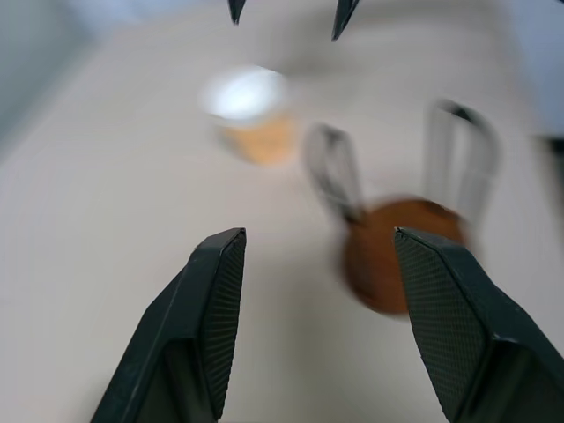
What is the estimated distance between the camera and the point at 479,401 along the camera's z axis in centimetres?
6.4

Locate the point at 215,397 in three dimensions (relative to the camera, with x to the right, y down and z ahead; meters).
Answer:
(-0.013, 0.037, 0.068)

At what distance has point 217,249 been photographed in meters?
0.077

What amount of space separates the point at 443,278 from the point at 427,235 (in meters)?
0.020

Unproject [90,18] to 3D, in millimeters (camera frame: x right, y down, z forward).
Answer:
(-464, -473, 830)

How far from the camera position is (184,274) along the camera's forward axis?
7.1cm

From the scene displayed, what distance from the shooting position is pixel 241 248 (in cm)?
9.3

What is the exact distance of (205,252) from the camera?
0.252 ft

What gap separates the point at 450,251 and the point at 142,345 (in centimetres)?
6.5

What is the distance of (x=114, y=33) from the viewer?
0.844m

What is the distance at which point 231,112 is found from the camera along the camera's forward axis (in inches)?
13.37

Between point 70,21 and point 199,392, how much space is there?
3.398 feet

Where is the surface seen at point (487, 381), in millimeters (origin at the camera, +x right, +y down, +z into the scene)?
(37, 30, 61)

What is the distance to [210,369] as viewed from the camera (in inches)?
2.57

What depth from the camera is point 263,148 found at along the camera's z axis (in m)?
0.360

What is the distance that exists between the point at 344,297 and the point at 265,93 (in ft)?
0.690
